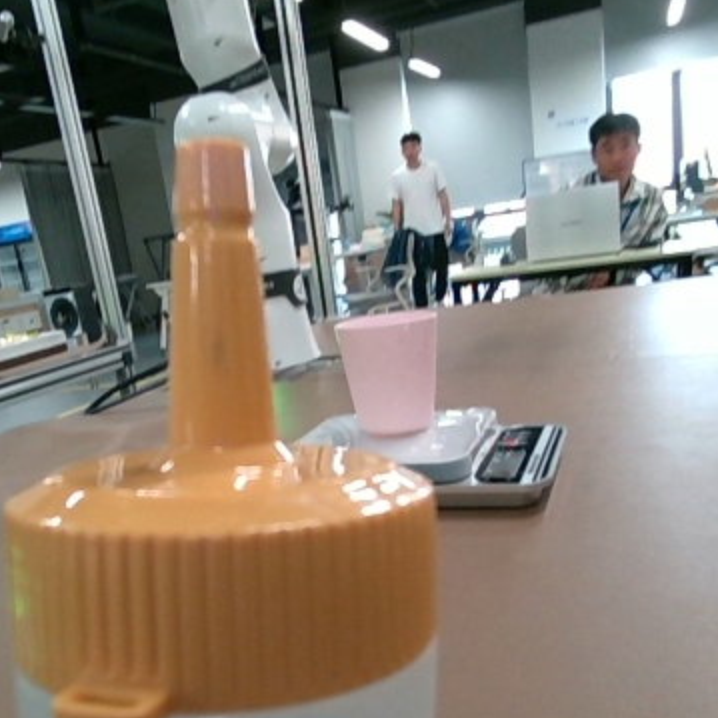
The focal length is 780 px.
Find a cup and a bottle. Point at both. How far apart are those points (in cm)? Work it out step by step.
Cup: pixel (387, 349), depth ≈ 54.9 cm
Bottle: pixel (227, 589), depth ≈ 7.8 cm
Offset in the image plane ≈ 11.4 cm
Depth offset = 54.9 - 7.8 = 47.1 cm
Straight-line distance = √(offset in the image plane² + depth offset²) = √(11.4² + 47.1²) = 48.5 cm
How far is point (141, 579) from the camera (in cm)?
7.8
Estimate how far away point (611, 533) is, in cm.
44.9
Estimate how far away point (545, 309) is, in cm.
148.5
